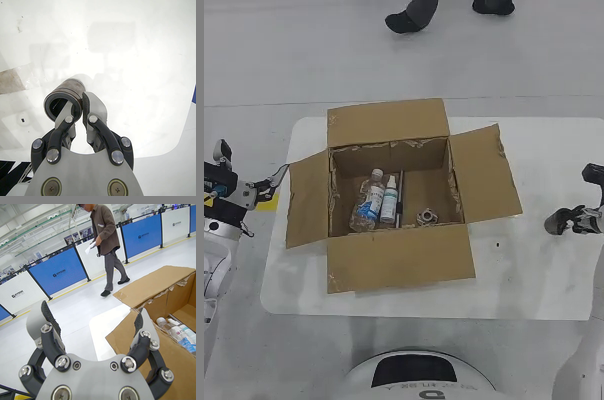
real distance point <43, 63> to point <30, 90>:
2.8 inches
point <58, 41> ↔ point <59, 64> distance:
1.6 inches
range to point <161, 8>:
5.2 inches
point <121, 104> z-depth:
7.9 inches
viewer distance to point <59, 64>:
6.4 inches
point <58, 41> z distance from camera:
5.8 inches
